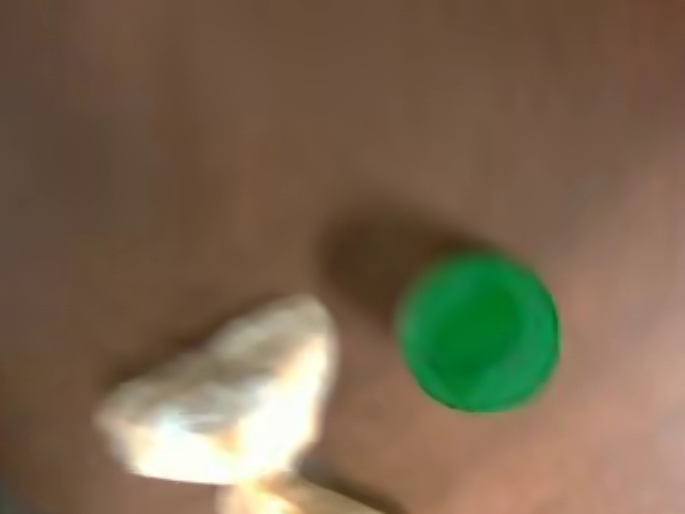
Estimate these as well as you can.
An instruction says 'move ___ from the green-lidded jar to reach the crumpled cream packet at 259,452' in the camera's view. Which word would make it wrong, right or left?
right
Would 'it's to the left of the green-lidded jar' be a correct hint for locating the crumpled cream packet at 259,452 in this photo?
yes
